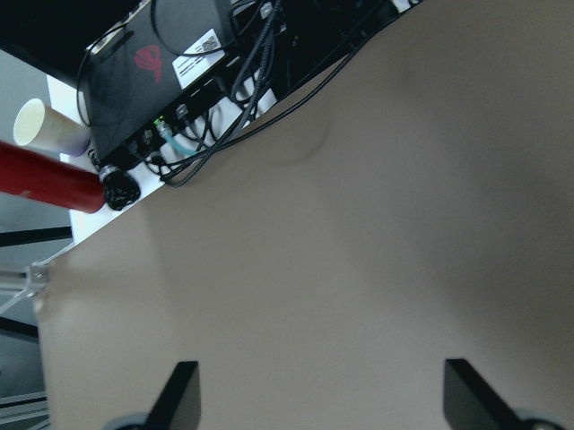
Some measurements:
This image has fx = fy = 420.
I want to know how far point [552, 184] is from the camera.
Measured from the camera, point [552, 184] is 30.1 cm away.
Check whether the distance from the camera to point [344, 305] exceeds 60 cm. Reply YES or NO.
NO
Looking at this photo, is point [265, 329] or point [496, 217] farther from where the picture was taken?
For point [265, 329] versus point [496, 217], the deeper object is point [265, 329].
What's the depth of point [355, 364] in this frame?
Looking through the camera, point [355, 364] is about 34.5 cm away.
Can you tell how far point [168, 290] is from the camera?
Relative to the camera, point [168, 290] sits at a depth of 46.7 cm.
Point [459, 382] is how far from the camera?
The depth of point [459, 382] is 12.2 cm.
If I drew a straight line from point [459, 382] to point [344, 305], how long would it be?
Straight-line distance, point [459, 382] to point [344, 305]: 23.7 cm.
